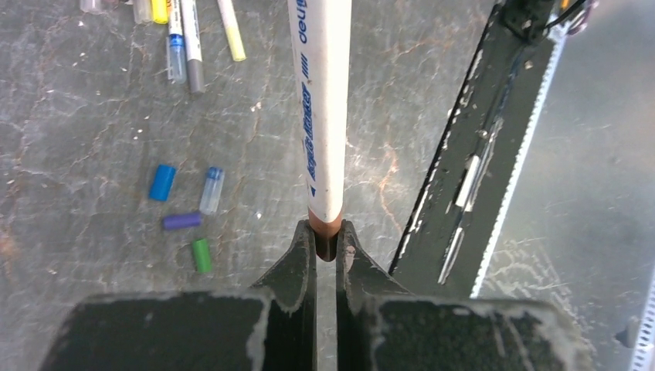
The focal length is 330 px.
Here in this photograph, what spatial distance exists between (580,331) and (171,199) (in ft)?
1.901

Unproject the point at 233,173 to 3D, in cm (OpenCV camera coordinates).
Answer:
(-9.7, -1.3, 32.6)

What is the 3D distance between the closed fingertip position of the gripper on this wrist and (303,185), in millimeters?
204

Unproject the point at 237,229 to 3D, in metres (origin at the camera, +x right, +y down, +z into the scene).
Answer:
(-0.093, 0.042, 0.326)

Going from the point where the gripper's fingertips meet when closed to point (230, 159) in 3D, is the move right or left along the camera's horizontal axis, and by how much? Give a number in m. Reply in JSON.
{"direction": "left", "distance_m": 0.098}

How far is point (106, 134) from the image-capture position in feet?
0.951

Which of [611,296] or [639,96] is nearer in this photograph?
[611,296]

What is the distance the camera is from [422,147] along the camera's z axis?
0.402 m

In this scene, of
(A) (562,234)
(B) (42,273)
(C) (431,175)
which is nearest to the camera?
(B) (42,273)

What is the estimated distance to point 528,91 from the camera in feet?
1.516

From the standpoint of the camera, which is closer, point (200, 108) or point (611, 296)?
point (200, 108)

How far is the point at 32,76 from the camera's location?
0.896ft

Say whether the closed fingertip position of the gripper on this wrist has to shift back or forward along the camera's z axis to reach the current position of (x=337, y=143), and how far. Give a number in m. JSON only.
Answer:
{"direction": "back", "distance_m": 0.060}

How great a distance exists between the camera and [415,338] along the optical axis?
0.105ft

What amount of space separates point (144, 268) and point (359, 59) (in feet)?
1.001

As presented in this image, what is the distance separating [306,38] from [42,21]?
333 millimetres

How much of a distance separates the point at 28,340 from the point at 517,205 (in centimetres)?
53.8

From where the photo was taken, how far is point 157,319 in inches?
1.31

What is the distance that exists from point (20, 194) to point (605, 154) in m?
0.723

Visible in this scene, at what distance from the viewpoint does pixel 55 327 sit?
274 mm

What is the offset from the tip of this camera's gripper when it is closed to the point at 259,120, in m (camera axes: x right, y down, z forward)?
(-0.071, -0.085, 0.187)

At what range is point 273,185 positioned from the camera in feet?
1.114

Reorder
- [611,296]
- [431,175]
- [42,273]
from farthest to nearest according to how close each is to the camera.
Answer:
1. [611,296]
2. [431,175]
3. [42,273]

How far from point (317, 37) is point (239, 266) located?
29.5 centimetres

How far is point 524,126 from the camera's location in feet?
1.501

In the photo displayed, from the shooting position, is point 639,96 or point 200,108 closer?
point 200,108

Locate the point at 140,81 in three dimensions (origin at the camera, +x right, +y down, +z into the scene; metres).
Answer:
(-0.174, -0.095, 0.300)
